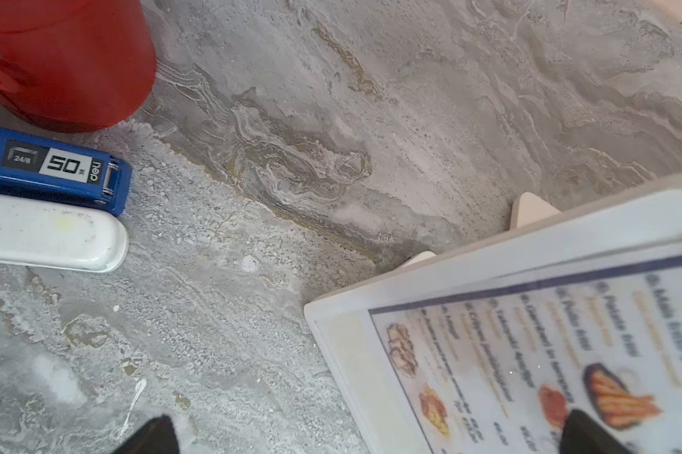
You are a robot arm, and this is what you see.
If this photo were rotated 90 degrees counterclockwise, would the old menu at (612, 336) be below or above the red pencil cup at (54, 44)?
Above
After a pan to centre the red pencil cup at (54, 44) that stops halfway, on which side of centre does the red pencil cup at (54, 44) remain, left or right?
Left
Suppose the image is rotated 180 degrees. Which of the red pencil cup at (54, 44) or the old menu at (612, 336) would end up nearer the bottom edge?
The red pencil cup
